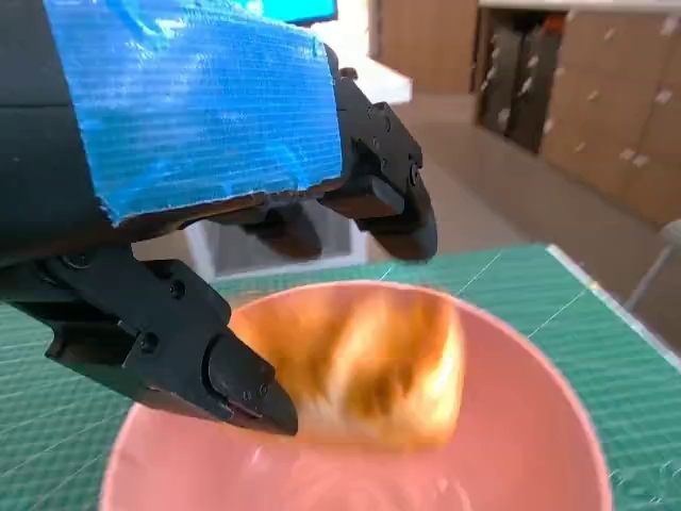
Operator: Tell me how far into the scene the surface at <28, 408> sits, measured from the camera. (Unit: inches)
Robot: 12.0 inches from the camera.
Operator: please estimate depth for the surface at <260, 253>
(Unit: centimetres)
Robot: It's 148.4 centimetres away.
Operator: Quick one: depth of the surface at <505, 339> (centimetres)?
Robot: I'd say 21.1 centimetres.
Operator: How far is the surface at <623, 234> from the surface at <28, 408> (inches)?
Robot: Just about 79.3 inches.
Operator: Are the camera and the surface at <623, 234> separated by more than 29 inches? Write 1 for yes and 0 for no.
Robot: 1
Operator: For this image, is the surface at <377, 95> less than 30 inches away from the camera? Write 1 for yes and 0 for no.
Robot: 0
